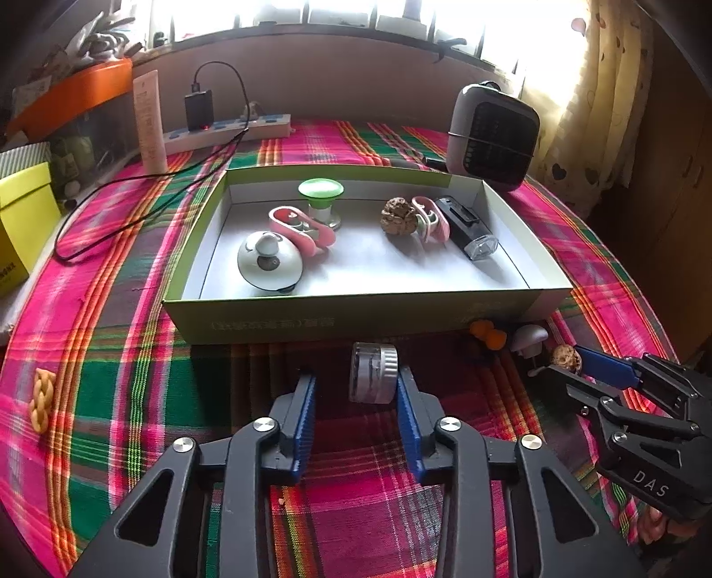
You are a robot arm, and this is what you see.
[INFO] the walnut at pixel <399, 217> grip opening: 2.5 cm
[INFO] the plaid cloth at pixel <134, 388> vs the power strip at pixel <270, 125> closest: the plaid cloth
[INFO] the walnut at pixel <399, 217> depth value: 18.4 cm
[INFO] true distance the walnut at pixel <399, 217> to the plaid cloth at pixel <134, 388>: 19.9 cm
